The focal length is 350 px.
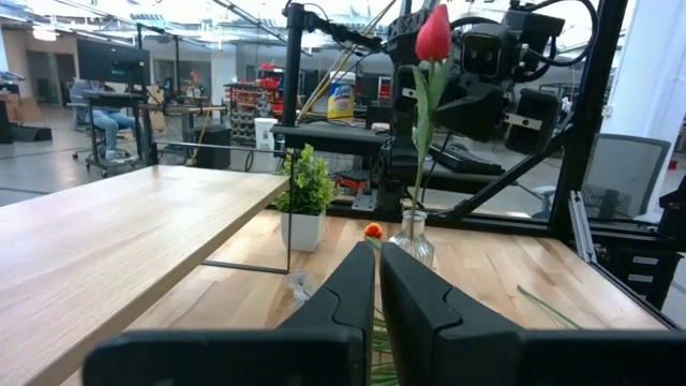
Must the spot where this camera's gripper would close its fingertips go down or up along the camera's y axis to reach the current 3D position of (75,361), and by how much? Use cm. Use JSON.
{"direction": "down", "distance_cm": 5.5}

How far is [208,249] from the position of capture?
0.873 ft

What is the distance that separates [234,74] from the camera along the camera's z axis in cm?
419.9

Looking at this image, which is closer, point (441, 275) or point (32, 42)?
point (441, 275)

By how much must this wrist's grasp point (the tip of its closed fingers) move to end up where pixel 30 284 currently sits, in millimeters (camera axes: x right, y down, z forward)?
(-196, 33, 93)

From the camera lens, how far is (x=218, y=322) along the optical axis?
406 millimetres

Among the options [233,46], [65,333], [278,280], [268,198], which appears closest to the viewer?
[65,333]

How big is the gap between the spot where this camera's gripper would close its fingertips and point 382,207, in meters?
0.717

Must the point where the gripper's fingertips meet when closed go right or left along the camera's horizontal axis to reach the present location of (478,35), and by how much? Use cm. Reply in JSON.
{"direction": "right", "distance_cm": 12.8}

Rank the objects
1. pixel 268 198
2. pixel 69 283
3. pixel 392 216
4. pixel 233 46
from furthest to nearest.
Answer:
pixel 233 46
pixel 392 216
pixel 268 198
pixel 69 283

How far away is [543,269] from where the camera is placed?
607mm

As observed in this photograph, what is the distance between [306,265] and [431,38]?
1.309 feet

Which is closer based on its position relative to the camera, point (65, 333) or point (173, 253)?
point (65, 333)

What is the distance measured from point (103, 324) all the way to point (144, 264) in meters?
0.066

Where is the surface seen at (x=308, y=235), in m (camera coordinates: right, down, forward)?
(-0.067, 0.068, 0.613)

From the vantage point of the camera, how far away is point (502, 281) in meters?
0.552

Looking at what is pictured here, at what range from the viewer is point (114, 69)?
131.65 inches

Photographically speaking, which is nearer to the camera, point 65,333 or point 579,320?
point 65,333

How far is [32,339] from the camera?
16.0cm

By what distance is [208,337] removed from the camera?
3.5 cm

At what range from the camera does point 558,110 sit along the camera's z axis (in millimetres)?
341

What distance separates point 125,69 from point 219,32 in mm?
1156

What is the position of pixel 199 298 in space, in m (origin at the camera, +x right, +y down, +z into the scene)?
(-0.192, 0.134, 0.454)

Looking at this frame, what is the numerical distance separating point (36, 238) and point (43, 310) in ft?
0.373

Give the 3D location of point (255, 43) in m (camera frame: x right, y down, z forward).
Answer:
(-1.072, -1.818, 4.090)

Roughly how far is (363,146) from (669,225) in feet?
2.883
